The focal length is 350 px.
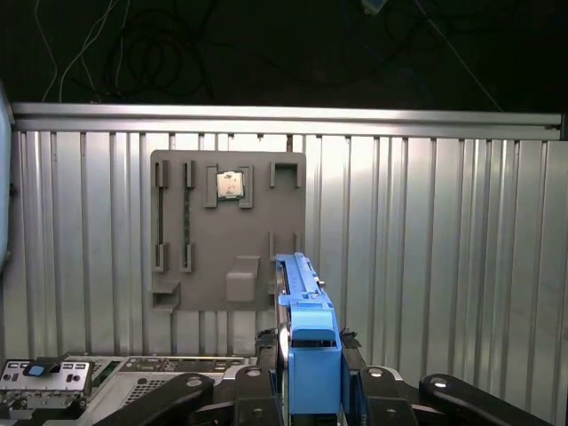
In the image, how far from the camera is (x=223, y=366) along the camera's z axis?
0.458 meters

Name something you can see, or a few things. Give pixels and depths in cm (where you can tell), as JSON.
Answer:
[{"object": "disk", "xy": [301, 284]}, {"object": "grey fixture plate", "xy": [226, 231], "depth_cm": 47.5}, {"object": "small chip", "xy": [232, 185], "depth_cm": 45.9}]

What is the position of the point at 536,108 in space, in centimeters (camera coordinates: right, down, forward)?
(95.1, -40.9, 130.6)

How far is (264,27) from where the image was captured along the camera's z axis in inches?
48.90

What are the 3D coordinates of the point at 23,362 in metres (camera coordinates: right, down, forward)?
(-0.271, 0.151, 0.362)

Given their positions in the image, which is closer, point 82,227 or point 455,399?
point 455,399

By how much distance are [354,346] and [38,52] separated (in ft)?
5.192

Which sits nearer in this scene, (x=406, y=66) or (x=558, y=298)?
(x=558, y=298)

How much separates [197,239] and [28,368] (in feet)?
0.735

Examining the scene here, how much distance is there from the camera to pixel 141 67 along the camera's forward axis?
4.108 feet

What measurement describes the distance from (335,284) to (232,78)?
3.278 ft

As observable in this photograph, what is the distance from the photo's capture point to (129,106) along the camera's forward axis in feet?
1.532

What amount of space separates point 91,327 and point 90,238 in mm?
125

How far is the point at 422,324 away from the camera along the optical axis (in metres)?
0.498

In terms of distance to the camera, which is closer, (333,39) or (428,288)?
(428,288)

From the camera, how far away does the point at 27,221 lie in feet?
1.555

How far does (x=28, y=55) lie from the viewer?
125.7cm

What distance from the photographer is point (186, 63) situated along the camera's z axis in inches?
49.21
